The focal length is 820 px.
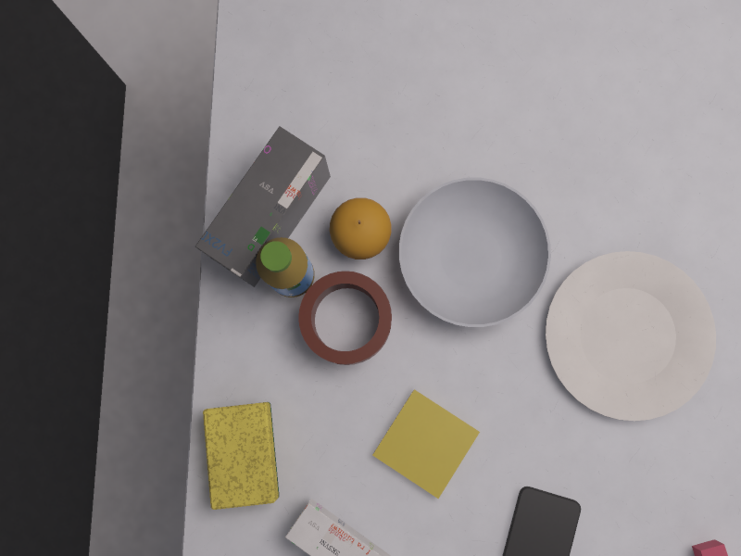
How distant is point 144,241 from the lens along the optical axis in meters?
1.69

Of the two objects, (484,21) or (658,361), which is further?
(484,21)

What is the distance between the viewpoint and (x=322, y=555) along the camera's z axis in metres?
0.89

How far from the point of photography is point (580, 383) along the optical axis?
93.2 centimetres

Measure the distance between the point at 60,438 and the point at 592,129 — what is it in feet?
3.44

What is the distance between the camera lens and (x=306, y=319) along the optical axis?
35.86 inches

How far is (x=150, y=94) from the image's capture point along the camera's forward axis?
68.13 inches

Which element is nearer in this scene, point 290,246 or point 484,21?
point 290,246

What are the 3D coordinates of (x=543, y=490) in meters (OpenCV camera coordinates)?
(0.196, 0.241, 0.926)

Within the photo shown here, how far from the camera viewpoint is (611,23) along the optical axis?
999mm

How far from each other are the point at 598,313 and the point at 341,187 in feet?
1.11

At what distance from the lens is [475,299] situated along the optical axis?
95.0cm

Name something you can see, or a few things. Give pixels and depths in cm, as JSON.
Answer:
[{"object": "tile", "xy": [426, 444], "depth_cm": 92.9}, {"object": "sponge", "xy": [241, 455], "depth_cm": 90.3}]

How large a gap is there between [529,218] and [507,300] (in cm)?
9.8

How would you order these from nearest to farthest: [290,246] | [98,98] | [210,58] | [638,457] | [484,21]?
[290,246]
[638,457]
[484,21]
[98,98]
[210,58]

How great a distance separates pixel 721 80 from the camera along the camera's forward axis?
0.99m

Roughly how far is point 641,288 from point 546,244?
131 millimetres

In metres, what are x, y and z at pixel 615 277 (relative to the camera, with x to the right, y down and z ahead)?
(0.285, -0.001, 0.949)
